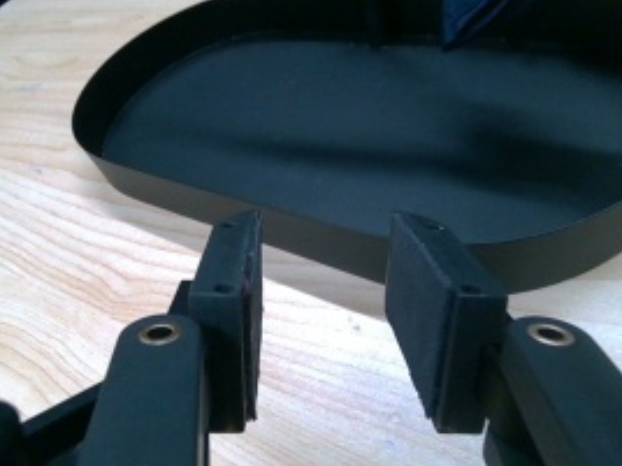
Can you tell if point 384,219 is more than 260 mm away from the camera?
no
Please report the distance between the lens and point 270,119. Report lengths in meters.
Roughly 0.267 m.
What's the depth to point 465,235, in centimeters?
Roughly 18.8 cm.
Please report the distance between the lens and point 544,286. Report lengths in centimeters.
Point 544,286 sits about 16.8 cm away.
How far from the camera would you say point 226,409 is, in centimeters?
Point 226,409 sits about 7.7 cm away.
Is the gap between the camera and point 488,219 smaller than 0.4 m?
yes
